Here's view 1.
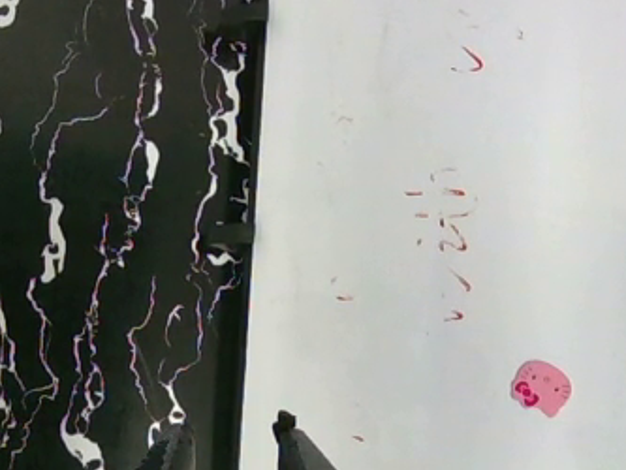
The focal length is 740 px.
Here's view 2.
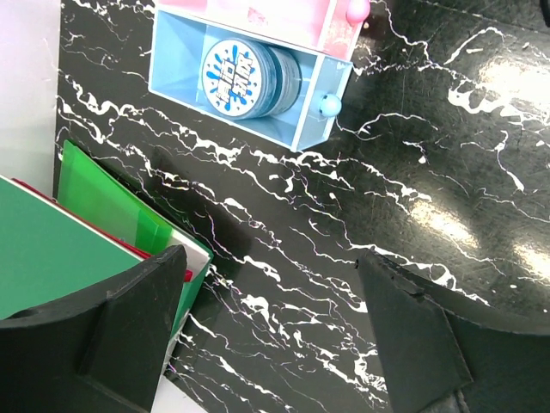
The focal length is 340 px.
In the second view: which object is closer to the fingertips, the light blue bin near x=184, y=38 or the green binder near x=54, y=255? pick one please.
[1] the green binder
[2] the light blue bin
2
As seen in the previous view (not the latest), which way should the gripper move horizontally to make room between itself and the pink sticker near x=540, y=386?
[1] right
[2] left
2
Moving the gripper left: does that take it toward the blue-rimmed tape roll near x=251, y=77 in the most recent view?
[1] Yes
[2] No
1
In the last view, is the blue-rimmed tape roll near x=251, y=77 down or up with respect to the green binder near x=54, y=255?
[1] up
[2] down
1
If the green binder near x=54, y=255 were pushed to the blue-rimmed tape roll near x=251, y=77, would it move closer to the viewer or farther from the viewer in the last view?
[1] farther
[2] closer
2
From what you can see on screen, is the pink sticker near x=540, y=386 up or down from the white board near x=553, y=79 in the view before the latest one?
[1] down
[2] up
1
